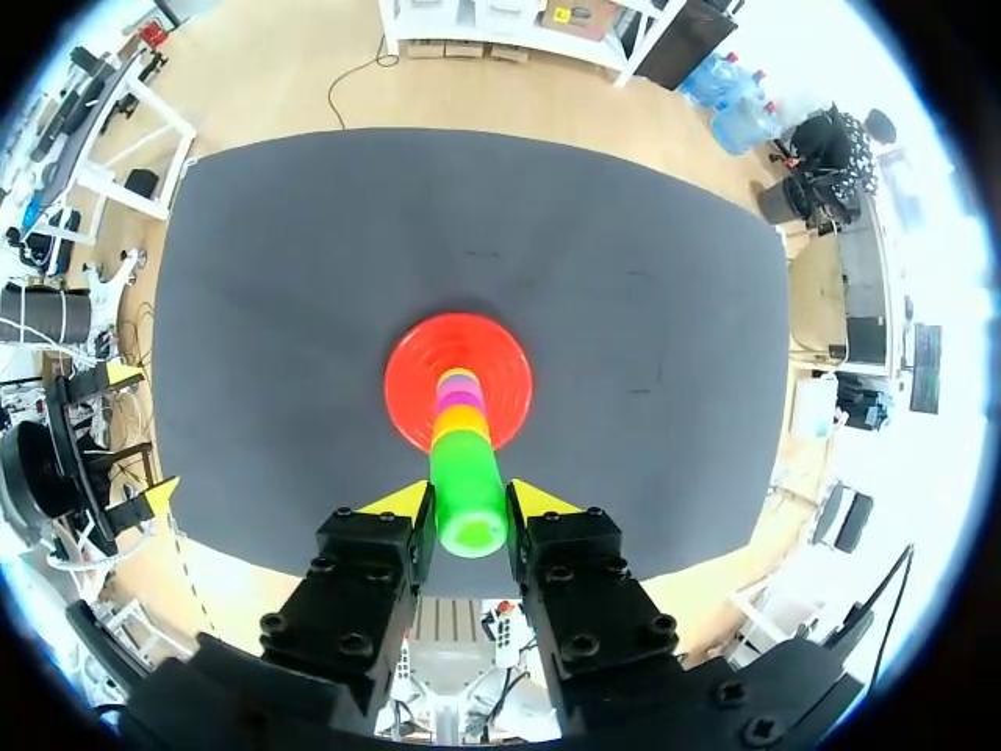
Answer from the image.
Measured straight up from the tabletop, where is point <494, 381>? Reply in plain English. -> Relative to the tabletop, the height of point <494, 381> is 2.1 centimetres.
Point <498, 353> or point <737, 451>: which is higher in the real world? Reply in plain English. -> The one that's higher is point <498, 353>.
